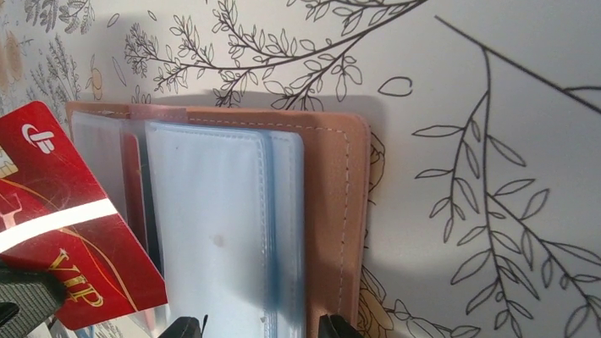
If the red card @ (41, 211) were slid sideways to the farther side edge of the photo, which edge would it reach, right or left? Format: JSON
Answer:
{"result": "right"}
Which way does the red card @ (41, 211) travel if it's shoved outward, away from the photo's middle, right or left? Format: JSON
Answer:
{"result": "left"}
